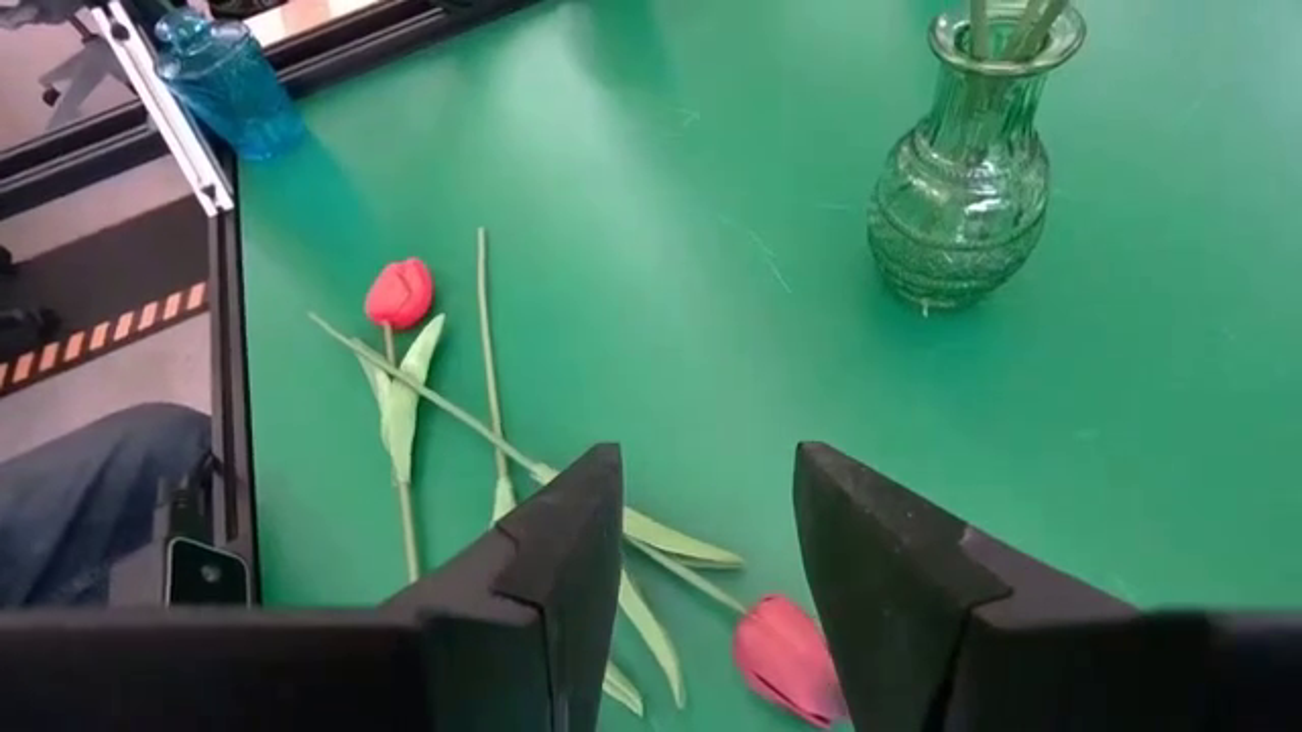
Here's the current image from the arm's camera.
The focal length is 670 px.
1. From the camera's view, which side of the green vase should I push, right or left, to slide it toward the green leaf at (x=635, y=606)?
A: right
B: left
A
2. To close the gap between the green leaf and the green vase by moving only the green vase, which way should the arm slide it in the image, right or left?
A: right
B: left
B
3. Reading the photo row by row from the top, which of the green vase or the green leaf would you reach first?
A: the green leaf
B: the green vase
B
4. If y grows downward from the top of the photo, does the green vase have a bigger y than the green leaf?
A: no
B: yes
A
